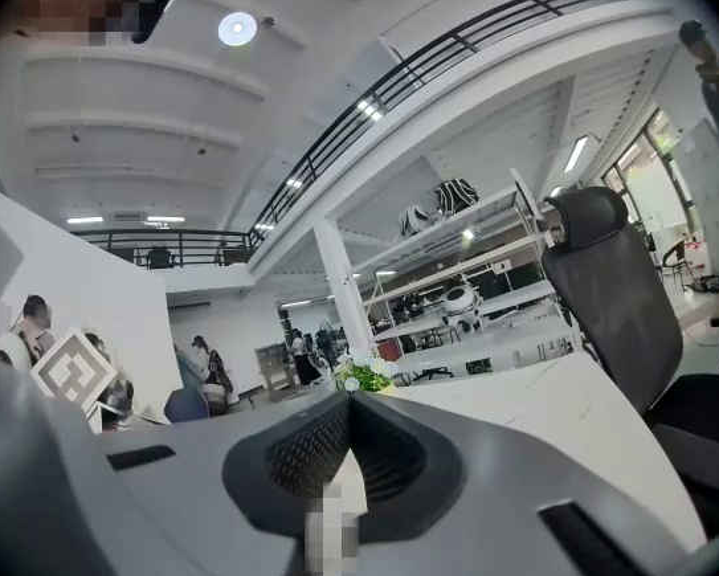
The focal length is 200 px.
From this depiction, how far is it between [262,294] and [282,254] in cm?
256.3

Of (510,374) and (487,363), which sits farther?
(487,363)

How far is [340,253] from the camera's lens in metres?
2.471

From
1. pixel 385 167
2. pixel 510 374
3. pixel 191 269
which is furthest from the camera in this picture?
pixel 191 269

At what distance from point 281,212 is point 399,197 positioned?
2293 millimetres

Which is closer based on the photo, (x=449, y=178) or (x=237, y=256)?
(x=449, y=178)

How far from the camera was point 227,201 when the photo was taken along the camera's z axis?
16.676 feet

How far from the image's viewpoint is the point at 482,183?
2.829 m

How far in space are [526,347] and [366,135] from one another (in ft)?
8.219

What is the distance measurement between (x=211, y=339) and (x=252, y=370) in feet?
4.083

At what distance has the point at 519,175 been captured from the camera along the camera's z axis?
1208 millimetres

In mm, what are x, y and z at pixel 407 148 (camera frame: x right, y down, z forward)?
(455, -1318, 1653)

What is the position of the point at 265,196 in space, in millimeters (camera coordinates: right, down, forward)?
(-3263, -3213, 6236)

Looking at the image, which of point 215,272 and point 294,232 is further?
point 215,272

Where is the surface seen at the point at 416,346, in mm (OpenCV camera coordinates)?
(895, 911, 2992)

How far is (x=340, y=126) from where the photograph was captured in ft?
8.262

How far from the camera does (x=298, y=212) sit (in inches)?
103.04

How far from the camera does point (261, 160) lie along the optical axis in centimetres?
374.3

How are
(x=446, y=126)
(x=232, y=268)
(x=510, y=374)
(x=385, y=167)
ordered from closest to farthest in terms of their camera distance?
(x=510, y=374) → (x=446, y=126) → (x=385, y=167) → (x=232, y=268)

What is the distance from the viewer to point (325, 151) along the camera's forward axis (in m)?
2.753

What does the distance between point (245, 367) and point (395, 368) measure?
510.5 centimetres

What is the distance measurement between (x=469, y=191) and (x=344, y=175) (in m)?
1.361

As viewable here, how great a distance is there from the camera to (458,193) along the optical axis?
5.094ft
